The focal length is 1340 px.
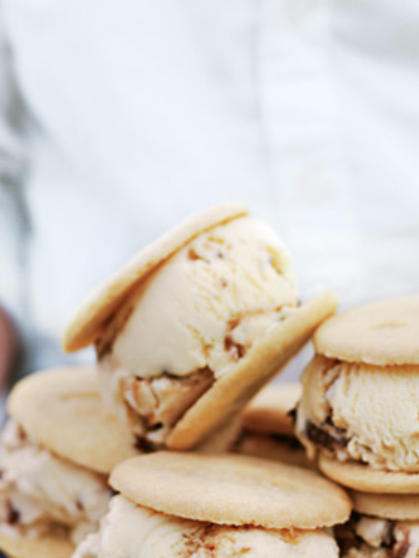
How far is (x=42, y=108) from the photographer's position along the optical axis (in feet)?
3.08

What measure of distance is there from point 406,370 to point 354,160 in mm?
220

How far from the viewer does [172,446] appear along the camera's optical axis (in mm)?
728

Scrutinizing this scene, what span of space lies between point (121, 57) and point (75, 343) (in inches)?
10.0

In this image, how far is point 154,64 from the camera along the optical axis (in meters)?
0.91

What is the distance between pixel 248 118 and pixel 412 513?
315 mm

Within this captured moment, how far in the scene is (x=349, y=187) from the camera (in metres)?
0.89

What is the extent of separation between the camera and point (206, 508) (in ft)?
2.17

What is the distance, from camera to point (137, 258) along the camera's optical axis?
707mm

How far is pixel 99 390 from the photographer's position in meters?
0.79

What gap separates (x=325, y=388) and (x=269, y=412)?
0.06 m

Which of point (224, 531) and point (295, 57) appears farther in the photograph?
point (295, 57)

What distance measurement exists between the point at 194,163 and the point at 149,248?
0.19 meters

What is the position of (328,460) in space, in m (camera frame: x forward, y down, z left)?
(0.72, 0.10, -0.06)

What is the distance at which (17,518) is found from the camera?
2.53 feet

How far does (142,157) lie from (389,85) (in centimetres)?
17

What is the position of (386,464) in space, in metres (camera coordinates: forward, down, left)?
(0.70, 0.10, -0.09)

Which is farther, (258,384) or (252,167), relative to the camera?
(252,167)

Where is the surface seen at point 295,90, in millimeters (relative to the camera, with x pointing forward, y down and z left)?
(878, -123, -57)

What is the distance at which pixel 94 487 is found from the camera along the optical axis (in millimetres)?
753

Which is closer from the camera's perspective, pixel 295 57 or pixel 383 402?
pixel 383 402
